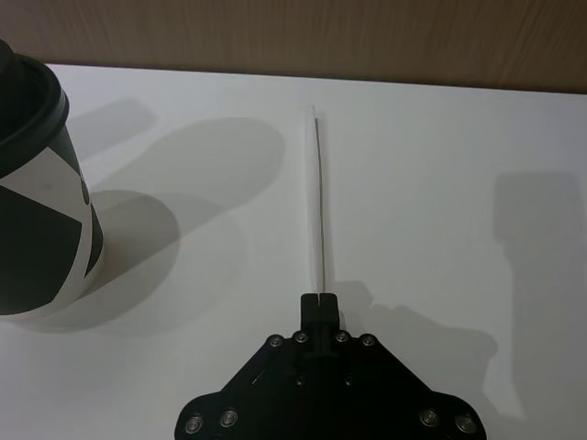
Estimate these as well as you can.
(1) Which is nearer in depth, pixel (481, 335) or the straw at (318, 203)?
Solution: pixel (481, 335)
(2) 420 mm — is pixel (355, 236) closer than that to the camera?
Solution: yes
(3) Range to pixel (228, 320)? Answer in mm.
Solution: about 175 mm
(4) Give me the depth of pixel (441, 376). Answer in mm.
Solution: about 163 mm
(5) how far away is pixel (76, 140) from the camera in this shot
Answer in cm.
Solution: about 26.3 cm
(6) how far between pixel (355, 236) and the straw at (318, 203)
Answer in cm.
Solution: about 3.4 cm
